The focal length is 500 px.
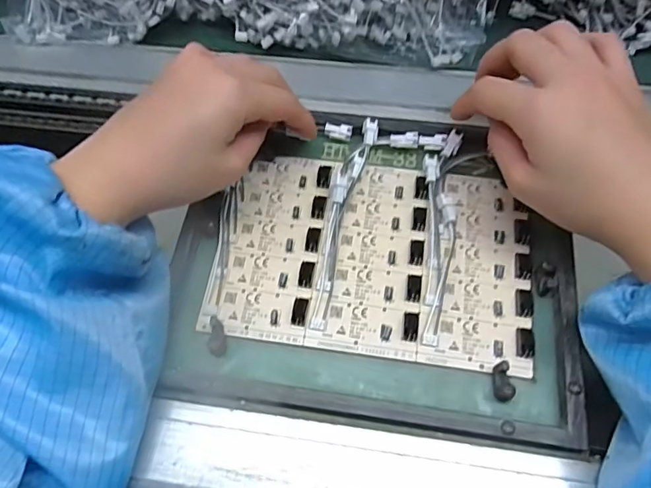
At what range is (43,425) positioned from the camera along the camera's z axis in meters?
0.22

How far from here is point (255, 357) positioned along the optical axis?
0.942ft

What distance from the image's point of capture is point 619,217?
0.23 m

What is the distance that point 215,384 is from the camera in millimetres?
276

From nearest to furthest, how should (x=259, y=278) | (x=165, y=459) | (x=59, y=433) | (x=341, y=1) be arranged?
(x=59, y=433), (x=165, y=459), (x=259, y=278), (x=341, y=1)

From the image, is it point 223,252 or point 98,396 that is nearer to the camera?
point 98,396

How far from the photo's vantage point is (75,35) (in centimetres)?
40.4

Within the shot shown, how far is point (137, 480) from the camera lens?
250 mm

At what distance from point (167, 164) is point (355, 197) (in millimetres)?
128

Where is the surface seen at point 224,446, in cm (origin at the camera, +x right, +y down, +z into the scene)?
(-5.2, 10.5, 25.8)

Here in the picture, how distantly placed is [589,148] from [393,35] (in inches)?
7.68

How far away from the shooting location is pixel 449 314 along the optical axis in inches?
11.61

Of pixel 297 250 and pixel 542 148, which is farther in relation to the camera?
pixel 297 250

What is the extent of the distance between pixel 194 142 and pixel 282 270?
9.7 centimetres

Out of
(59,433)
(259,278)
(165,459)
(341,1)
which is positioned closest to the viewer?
(59,433)

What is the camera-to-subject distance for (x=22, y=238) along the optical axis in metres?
0.23

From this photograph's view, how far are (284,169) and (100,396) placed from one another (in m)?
0.18

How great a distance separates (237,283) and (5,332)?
4.83 inches

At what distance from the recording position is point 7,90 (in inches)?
15.32

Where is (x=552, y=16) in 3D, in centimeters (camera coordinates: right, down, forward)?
(17.6, -17.7, 38.6)

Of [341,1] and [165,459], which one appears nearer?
[165,459]

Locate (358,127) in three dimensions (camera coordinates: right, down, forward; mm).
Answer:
(23, -81, 346)

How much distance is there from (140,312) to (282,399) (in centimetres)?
8.9
